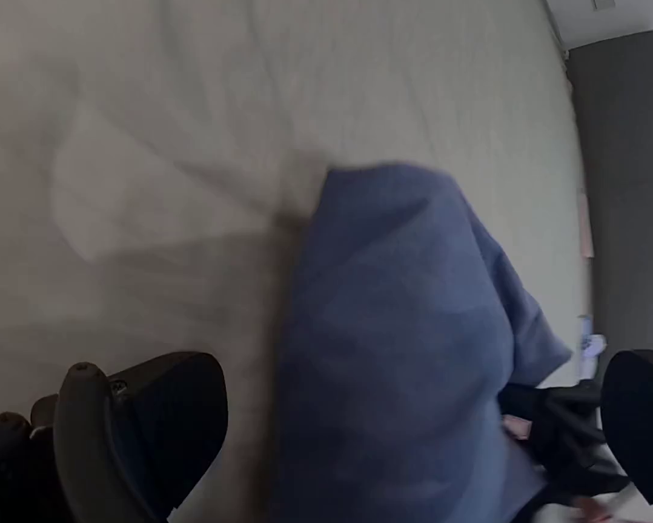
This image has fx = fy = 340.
(1) what depth is pixel (648,11) at
1: 0.683 metres
2: 1.095 metres
Solution: 1
(2) Pixel (578,436) is how far from the camera?
1: 0.309 metres
2: 0.164 metres
Solution: 2
(3) Quick one: depth of pixel (643,222)?
1: 0.803 metres
2: 3.752 metres
3: 2.244 metres
4: 1.342 metres
Solution: 1
(4) Compute the depth of pixel (582,254) in camera coordinates.
1: 0.423 metres
2: 0.125 metres
3: 0.230 metres
4: 0.779 metres
Solution: 4
(5) Estimate the camera's range to pixel (556,3).
1: 1.413 metres
2: 2.277 metres
3: 0.877 metres
Solution: 3
(6) What's the z-distance of pixel (596,305) from the camera?
1: 0.891 metres
2: 0.443 metres
Solution: 1
(7) What distance separates pixel (630,96) from the camera?
1: 0.417 metres
2: 0.856 metres
3: 1.759 metres
Solution: 2
